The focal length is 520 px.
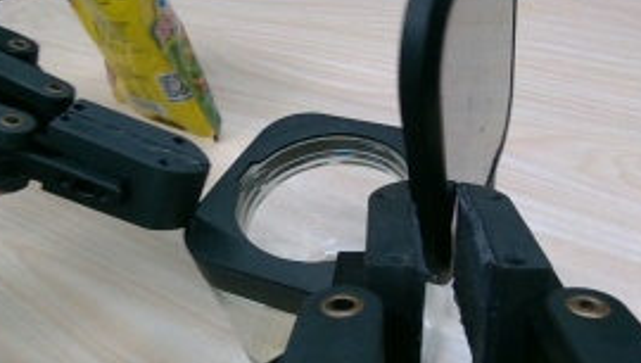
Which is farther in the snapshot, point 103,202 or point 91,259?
point 91,259

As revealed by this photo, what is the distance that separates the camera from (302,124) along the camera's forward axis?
0.183m

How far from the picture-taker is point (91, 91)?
39.0 cm

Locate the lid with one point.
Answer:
(466, 74)

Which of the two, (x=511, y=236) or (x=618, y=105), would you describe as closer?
(x=511, y=236)

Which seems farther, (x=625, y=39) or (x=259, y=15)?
(x=259, y=15)

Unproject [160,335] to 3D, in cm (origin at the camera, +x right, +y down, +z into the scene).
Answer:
(-6.8, 6.7, 23.2)

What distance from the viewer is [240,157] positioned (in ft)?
0.572

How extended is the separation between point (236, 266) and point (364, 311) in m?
0.076

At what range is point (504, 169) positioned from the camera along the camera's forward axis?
0.892ft

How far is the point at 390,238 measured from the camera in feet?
0.274

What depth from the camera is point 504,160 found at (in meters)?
0.277

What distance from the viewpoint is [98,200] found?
146mm

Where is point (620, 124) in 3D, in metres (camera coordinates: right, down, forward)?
(0.177, -0.034, 0.283)

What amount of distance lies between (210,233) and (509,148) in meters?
0.194

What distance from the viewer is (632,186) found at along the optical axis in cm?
24.9

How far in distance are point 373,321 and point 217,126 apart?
0.277m
